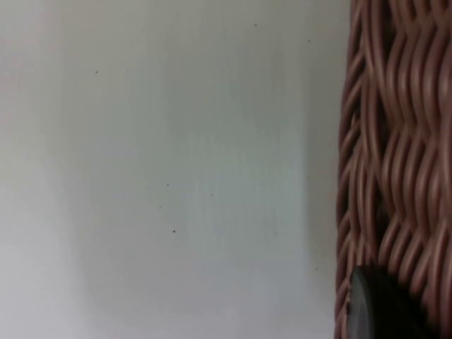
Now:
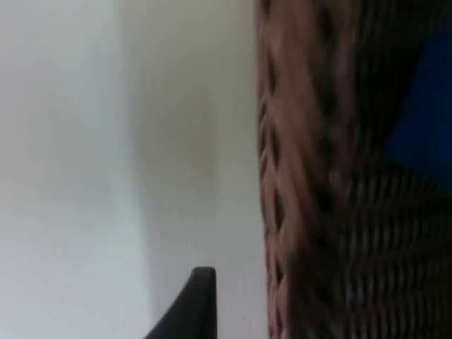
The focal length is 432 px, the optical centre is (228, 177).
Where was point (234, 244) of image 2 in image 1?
out of view
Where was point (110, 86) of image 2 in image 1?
out of view
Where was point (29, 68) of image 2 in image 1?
out of view
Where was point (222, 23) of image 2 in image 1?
out of view
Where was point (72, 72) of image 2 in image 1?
out of view
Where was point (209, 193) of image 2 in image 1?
out of view
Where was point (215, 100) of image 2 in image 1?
out of view
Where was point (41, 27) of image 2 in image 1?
out of view
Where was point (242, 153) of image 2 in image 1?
out of view
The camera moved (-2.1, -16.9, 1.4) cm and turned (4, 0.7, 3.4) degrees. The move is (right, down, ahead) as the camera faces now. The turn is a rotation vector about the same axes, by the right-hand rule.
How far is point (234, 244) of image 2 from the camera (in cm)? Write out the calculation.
Match in image 1: out of view, so can't triangulate
Estimated depth ≈ 19.0 cm
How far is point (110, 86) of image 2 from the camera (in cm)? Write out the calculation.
Match in image 1: out of view, so can't triangulate
Estimated depth ≈ 15.9 cm
